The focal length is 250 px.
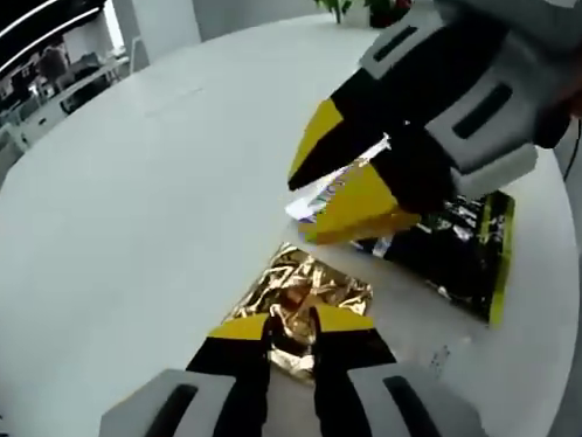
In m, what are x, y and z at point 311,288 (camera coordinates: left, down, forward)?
(-0.012, 0.040, 0.137)

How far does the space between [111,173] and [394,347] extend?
0.324 m

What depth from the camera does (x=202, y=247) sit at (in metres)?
0.163

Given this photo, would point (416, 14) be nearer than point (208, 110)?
Yes

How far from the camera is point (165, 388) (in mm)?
49

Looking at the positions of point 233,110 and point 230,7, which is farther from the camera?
point 230,7

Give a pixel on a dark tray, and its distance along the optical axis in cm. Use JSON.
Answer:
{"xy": [466, 248], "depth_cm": 13.3}

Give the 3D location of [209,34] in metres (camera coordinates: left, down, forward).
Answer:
(1.148, -2.573, 2.645)

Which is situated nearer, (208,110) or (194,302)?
(194,302)

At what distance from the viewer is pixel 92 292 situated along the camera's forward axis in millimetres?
141

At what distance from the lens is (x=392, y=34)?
89mm

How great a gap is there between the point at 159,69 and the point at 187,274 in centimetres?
77.7

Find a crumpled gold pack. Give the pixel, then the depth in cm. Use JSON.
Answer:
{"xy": [303, 300], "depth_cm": 13.2}

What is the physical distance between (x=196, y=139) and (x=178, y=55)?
786mm

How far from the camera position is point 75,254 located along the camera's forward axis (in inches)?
6.54

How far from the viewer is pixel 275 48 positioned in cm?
52.7

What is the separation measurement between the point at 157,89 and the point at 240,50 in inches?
10.83

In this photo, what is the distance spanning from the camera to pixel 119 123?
346 millimetres

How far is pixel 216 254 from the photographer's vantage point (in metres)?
0.158

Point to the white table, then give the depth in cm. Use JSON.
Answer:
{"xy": [139, 219], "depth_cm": 18.7}
